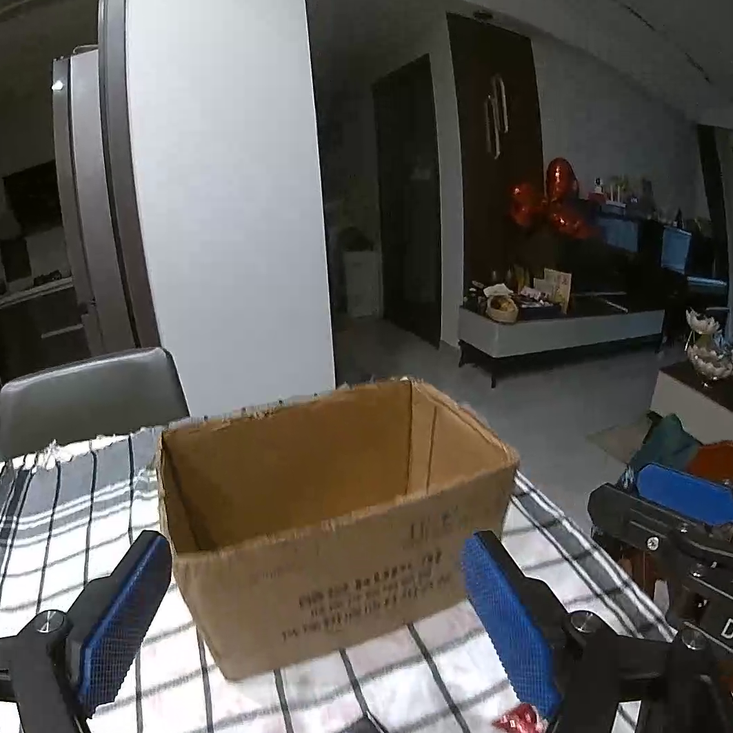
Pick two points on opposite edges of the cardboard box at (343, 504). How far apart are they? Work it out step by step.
Actual size ≈ 20.1 cm
Endpoints: (315, 398), (378, 635)
Apparent size = √((378 - 315)² + (635 - 398)²) = 245 px
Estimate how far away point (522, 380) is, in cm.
235.4
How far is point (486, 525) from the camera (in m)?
0.28
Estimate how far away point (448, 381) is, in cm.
239.4
